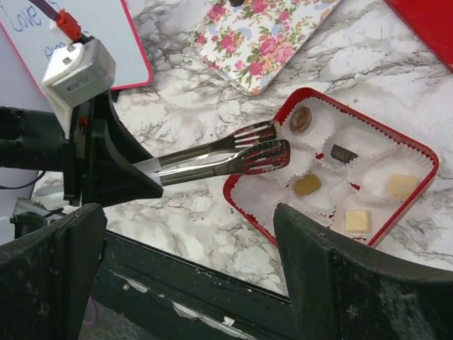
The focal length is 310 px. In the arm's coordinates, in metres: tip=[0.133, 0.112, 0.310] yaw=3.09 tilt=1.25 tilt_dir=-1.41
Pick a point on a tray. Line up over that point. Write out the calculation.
Tray: at (391, 154)
Spot straight below the gripper: (324, 248)
Gap right in the picture: about 0.094 m
Gap up in the picture: about 0.102 m
Picture right, in the arm's axes = (cos(yaw), sin(yaw)) = (cos(3.09), sin(3.09)) = (-0.999, 0.052)
Picture up, in the arm's axes = (-sin(yaw), cos(yaw)) = (-0.052, -0.999)
Move = gap right * picture right + gap up * picture up = 0.094 * (-0.999, 0.052) + 0.102 * (-0.052, -0.999) = (-0.099, -0.097) m
Target = tip + move = (0.133, 0.112) + (-0.099, -0.097) = (0.034, 0.015) m
Distance to move = sqrt((-0.099)^2 + (-0.097)^2) = 0.139 m
Lined up before moving (within 0.02 m)? 0.139 >= 0.02, so no
